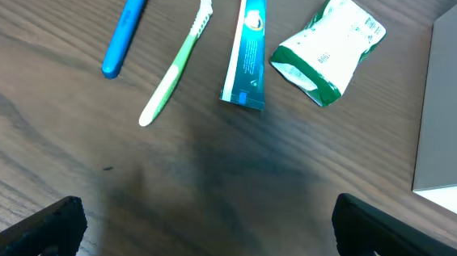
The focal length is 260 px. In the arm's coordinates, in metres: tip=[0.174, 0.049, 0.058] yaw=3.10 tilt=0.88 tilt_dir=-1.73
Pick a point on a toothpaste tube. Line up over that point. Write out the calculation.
Toothpaste tube: at (243, 90)
Where the gripper would land: (183, 218)
Offset right in the picture ≈ 0.039 m
Offset up in the picture ≈ 0.087 m
Picture right, in the arm's axes = (cos(yaw), sin(yaw)) = (cos(3.10), sin(3.10)) = (-0.999, 0.042)
Picture up, in the arm's axes = (-sin(yaw), cos(yaw)) = (-0.042, -0.999)
Move = offset right · picture right + offset up · picture up = 0.039 · (-0.999, 0.042) + 0.087 · (-0.042, -0.999) = (-0.043, -0.085) m
New position = tip + move = (0.174, 0.049) + (-0.043, -0.085) = (0.131, -0.036) m
Length of the move = √((-0.043)² + (-0.085)²) = 0.095 m
Already lined up (within 0.02 m)? 0.095 ≥ 0.02, so no
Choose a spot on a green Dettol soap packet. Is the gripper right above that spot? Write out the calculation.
Green Dettol soap packet: at (316, 58)
Where the gripper would land: (183, 218)
Offset right in the picture ≈ 0.087 m
Offset up in the picture ≈ 0.104 m
Picture right, in the arm's axes = (cos(yaw), sin(yaw)) = (cos(3.10), sin(3.10)) = (-0.999, 0.042)
Picture up, in the arm's axes = (-sin(yaw), cos(yaw)) = (-0.042, -0.999)
Move = offset right · picture right + offset up · picture up = 0.087 · (-0.999, 0.042) + 0.104 · (-0.042, -0.999) = (-0.091, -0.100) m
New position = tip + move = (0.174, 0.049) + (-0.091, -0.100) = (0.083, -0.051) m
Length of the move = √((-0.091)² + (-0.100)²) = 0.135 m
Lined up (within 0.02 m)? 0.135 ≥ 0.02, so no
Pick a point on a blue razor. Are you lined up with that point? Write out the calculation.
Blue razor: at (125, 31)
Where the gripper would land: (183, 218)
Offset right in the picture ≈ -0.048 m
Offset up in the picture ≈ 0.128 m
Picture right, in the arm's axes = (cos(yaw), sin(yaw)) = (cos(3.10), sin(3.10)) = (-0.999, 0.042)
Picture up, in the arm's axes = (-sin(yaw), cos(yaw)) = (-0.042, -0.999)
Move = offset right · picture right + offset up · picture up = -0.048 · (-0.999, 0.042) + 0.128 · (-0.042, -0.999) = (0.043, -0.130) m
New position = tip + move = (0.174, 0.049) + (0.043, -0.130) = (0.217, -0.081) m
Length of the move = √(0.043² + (-0.130)²) = 0.137 m
Lined up (within 0.02 m)? 0.137 ≥ 0.02, so no
